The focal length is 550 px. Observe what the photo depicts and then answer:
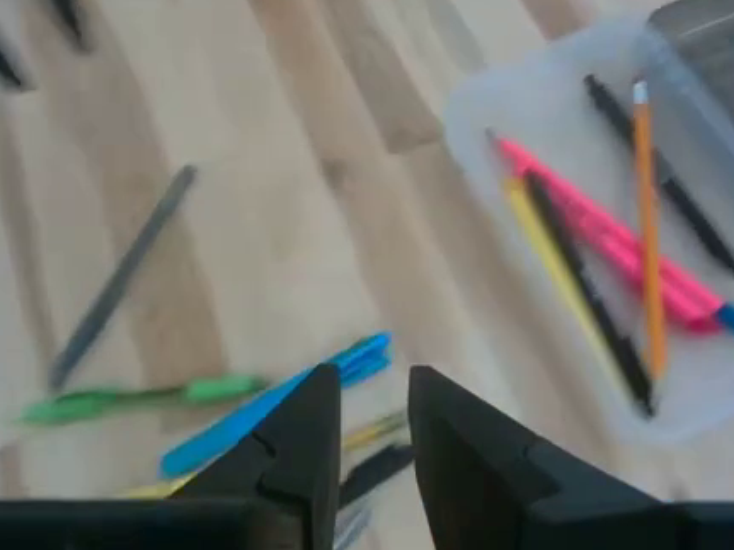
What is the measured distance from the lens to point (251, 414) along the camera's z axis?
0.279 metres

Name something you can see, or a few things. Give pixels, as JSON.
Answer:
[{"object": "blue pen", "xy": [278, 399]}]

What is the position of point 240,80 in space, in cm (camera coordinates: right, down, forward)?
(-8.4, -12.9, 36.6)

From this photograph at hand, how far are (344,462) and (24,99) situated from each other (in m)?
0.318

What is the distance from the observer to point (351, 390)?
0.968 feet

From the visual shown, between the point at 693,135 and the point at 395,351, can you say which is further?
the point at 693,135

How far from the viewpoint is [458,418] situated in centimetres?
8.2

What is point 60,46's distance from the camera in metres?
0.375

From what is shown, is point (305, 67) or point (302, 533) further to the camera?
point (305, 67)

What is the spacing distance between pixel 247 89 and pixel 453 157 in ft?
0.466

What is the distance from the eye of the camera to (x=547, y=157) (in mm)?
346

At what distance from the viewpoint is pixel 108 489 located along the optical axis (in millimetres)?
272

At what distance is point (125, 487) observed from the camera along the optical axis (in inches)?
10.73

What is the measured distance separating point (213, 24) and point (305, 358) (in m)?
0.247

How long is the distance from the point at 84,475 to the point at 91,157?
7.69 inches

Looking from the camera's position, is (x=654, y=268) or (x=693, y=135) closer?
(x=654, y=268)

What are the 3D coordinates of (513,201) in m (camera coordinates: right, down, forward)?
(0.083, -0.042, 0.328)

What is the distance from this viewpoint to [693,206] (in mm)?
325
